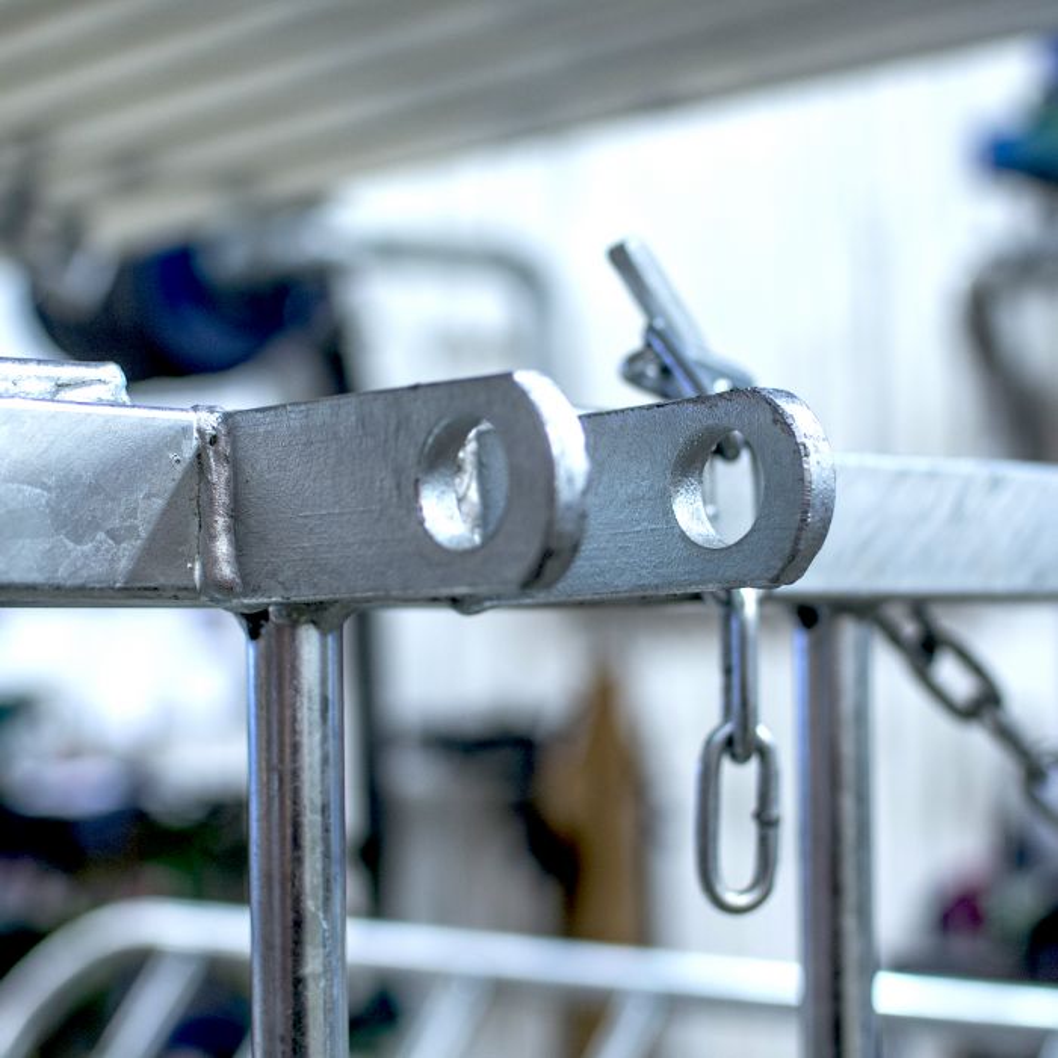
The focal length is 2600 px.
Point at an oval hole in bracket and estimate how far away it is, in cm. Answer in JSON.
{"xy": [463, 482], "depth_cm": 46.5}
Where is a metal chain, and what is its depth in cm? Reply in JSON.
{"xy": [741, 721], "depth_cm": 58.7}
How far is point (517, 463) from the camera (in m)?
0.436
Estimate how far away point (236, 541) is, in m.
0.481
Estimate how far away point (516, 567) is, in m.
0.435
